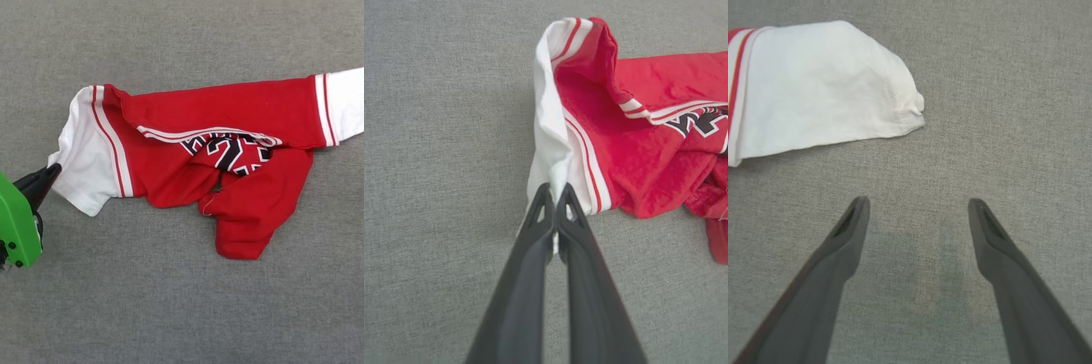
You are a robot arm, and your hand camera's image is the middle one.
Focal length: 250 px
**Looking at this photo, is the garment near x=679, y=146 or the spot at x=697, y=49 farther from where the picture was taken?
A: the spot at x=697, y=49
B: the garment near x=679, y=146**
A

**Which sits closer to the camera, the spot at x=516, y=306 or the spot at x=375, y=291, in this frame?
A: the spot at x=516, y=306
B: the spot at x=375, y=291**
A

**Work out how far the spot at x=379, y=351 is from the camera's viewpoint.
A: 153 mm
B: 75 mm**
A

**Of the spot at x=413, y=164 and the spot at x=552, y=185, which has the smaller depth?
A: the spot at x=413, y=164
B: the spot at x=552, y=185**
B

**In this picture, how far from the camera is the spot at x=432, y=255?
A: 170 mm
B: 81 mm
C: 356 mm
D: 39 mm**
A

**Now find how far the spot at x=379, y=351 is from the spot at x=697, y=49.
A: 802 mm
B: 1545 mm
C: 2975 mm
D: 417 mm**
D

